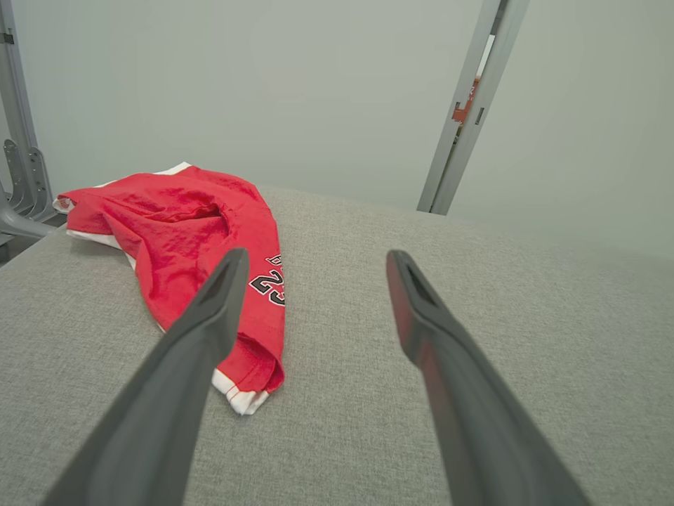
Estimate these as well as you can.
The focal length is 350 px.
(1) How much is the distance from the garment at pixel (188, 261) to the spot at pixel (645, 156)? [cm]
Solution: 96.2
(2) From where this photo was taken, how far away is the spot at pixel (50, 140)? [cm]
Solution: 77.4
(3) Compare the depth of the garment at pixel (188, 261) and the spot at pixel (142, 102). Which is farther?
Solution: spot at pixel (142, 102)
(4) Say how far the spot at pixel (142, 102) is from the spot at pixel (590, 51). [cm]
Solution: 94.0
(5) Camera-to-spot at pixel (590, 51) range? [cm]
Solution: 67.3
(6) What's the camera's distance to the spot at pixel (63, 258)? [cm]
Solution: 29.7
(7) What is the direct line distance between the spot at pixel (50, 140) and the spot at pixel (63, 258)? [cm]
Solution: 72.4
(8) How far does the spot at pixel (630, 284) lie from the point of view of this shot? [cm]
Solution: 43.5
